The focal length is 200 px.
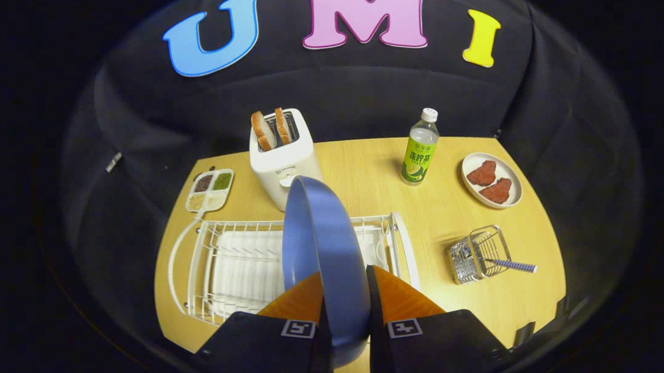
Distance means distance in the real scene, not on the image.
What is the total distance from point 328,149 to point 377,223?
0.30m

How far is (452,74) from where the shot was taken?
463 millimetres

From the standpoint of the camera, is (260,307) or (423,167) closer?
(260,307)

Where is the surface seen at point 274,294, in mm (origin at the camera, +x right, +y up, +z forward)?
(-115, -229, 314)

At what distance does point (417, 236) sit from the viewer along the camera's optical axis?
1.220ft

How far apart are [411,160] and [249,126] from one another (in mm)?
495

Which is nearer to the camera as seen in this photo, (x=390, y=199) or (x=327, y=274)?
(x=327, y=274)

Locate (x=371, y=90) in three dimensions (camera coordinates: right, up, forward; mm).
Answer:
(109, 325, 520)

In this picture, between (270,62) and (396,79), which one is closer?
(270,62)

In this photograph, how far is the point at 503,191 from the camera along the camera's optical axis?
38.4 cm

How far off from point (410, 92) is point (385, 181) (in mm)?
349

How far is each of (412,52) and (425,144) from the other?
0.35m

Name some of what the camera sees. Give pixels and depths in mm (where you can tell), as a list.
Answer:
- white wire dish rack (227, 268)
- blue plate (322, 250): 92 mm
- table (447, 219): 385 mm
- small wire basket (477, 254)
- striped blue handle (512, 264)
- divided seasoning tray (210, 189): 490 mm

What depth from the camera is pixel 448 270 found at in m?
0.31

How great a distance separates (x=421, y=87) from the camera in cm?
51.2

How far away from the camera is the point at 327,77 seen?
477 millimetres

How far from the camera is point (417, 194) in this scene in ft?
1.44

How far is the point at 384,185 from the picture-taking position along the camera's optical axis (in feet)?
1.54
